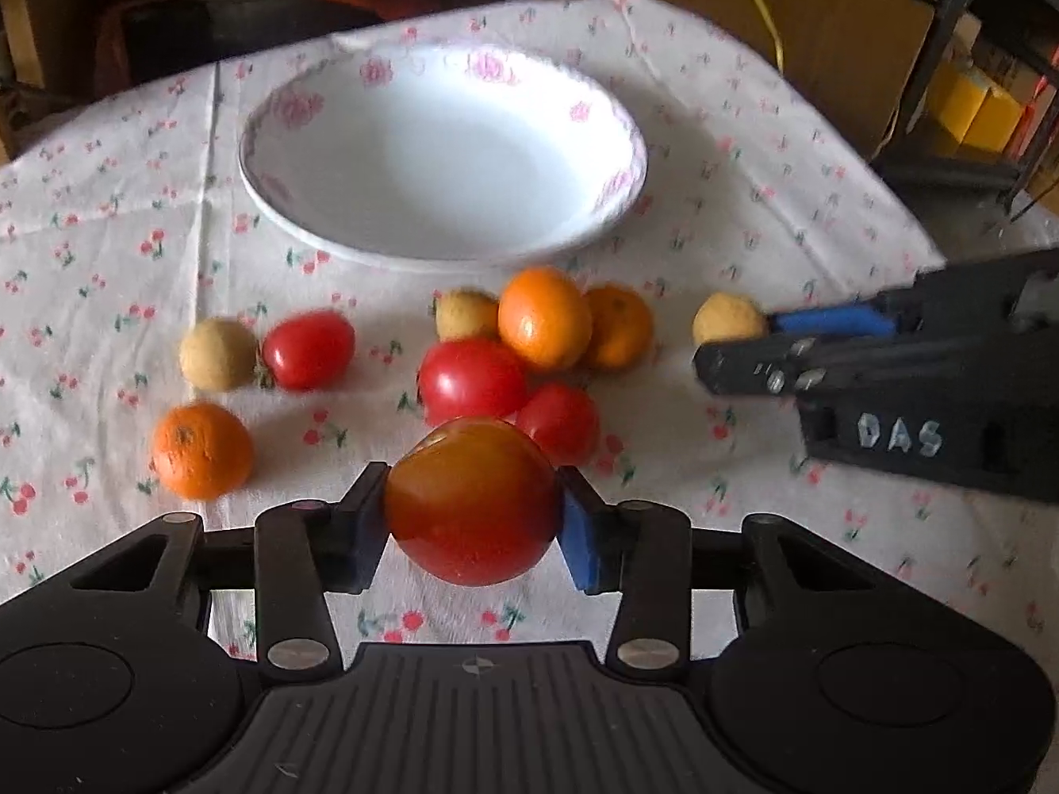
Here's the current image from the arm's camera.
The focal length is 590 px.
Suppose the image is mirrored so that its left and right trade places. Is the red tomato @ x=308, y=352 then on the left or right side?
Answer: right
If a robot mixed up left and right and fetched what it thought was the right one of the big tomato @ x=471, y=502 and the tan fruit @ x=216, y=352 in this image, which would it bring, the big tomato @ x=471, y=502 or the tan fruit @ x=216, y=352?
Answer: the tan fruit
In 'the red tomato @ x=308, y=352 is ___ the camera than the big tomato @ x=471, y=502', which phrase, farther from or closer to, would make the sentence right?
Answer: farther from
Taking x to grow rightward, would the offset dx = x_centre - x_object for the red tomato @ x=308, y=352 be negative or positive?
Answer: positive
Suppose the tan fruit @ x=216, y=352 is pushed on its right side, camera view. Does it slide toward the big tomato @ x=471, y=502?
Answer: no
